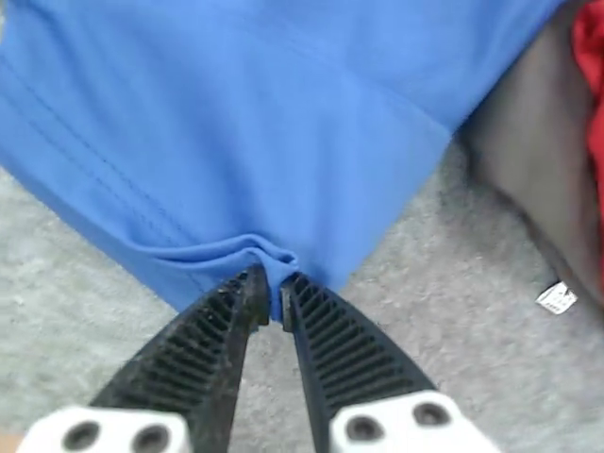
> Give me the direct distance from the small tag at (557,298) to the blue shirt at (246,124). No need to be exact.
approximately 16cm
> Which one's further back, the blue shirt at (246,124) or the small tag?
the small tag
